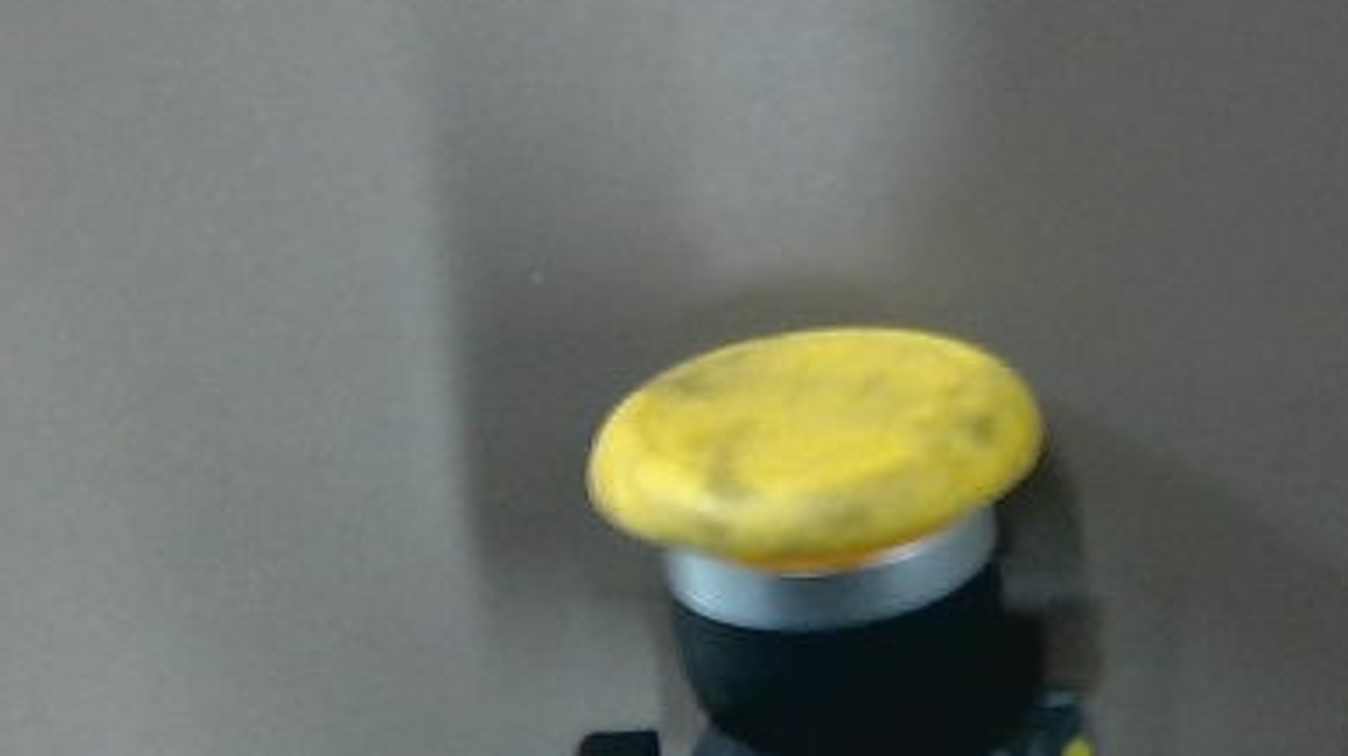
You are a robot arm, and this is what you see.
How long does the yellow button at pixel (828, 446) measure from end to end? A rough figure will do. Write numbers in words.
Four centimetres

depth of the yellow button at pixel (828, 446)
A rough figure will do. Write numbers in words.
Thirteen centimetres

